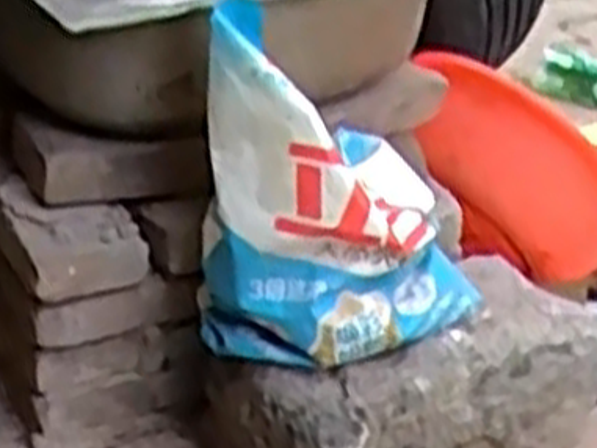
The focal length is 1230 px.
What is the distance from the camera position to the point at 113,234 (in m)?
1.122

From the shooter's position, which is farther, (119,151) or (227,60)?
(119,151)

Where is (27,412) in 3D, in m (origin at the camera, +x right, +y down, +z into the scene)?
(-0.277, 0.193, 1.233)

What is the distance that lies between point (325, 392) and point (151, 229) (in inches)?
9.13

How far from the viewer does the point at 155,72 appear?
1.071 metres

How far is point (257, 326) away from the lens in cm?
107.6

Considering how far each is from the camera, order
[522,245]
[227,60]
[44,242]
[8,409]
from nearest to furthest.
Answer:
[227,60] → [44,242] → [8,409] → [522,245]

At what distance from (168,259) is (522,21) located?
2.231ft

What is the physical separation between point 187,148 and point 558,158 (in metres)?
0.460

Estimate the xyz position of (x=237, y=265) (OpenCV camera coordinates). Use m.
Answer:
(-0.054, 0.036, 1.072)

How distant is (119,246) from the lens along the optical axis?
112.8 centimetres

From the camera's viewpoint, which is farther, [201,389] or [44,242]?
[201,389]

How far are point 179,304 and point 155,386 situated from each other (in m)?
0.108

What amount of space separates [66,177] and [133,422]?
0.958ft

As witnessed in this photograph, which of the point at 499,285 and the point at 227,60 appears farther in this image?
the point at 499,285

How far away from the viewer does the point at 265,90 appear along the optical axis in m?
0.999

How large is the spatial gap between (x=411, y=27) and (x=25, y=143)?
39.1 cm

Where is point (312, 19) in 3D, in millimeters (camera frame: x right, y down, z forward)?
(12, -182, 1112)

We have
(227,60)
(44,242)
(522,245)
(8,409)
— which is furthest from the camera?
(522,245)

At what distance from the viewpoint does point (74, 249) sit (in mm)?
1110

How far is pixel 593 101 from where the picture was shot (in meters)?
2.131

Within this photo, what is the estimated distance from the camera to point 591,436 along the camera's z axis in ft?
4.508

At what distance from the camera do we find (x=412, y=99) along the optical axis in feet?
4.334
